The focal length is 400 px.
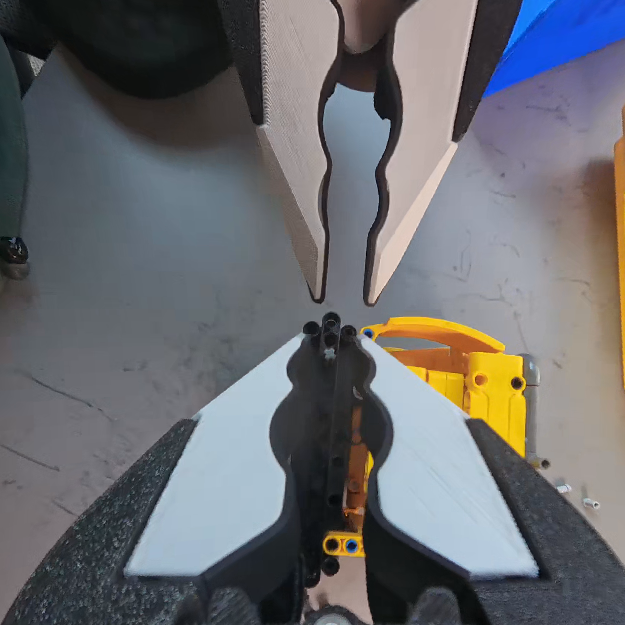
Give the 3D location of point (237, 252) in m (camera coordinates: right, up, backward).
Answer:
(-0.045, 0.034, -0.258)

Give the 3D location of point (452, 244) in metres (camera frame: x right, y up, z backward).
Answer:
(0.098, 0.044, -0.281)

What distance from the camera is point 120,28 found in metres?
0.259

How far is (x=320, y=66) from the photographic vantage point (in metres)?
0.144

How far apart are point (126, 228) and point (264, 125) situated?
0.138m

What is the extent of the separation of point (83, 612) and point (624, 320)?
0.347m

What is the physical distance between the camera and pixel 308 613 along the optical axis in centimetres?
18.7

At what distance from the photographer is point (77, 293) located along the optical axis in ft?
0.781

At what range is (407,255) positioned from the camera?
0.274m

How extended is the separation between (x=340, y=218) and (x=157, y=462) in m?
0.219

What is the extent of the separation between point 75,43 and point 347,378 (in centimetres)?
24.9

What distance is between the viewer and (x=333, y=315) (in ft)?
0.524

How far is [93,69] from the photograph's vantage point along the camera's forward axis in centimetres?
26.3

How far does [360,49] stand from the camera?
177mm

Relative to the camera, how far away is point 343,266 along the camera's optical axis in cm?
26.6

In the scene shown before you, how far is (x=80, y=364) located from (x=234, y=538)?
0.659 ft

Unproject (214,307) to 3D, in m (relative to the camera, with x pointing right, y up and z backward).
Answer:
(-0.057, 0.001, -0.248)

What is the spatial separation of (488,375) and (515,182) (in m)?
0.196
